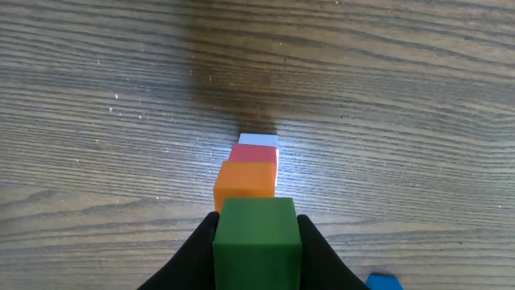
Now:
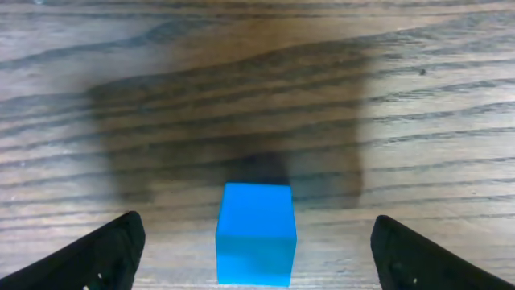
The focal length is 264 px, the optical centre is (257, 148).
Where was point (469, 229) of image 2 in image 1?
out of view
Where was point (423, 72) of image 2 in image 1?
[461, 243]
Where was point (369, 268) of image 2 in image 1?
out of view
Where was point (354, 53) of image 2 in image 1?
[436, 234]
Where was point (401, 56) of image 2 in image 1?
[453, 237]
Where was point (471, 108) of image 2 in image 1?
[479, 256]
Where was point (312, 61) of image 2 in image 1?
[420, 235]
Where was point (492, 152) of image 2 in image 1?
[487, 273]
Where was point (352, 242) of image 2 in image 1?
out of view
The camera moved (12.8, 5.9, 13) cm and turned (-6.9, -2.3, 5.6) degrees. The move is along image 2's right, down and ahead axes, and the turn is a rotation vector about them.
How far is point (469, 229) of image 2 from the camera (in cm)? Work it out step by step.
Same point in image 1: out of view, so can't triangulate
Depth ≈ 11.3 cm
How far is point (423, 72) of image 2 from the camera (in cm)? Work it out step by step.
Same point in image 1: (461, 243)
Lens distortion: small
With the camera's turn undone = (461, 243) rotated by (6.9, 2.3, -5.6) degrees = (479, 190)
Disparity in y = 190 - 72 = 118 px
Pixels from centre = 190 - 148 = 42 px
Depth = (focal length · move down - pixels from centre · move ahead) / disparity = (264 · 5.9 - 42 · 13) / 118 = (1557.6 - 546) / 118 = 1011.6 / 118 = 8.6 cm
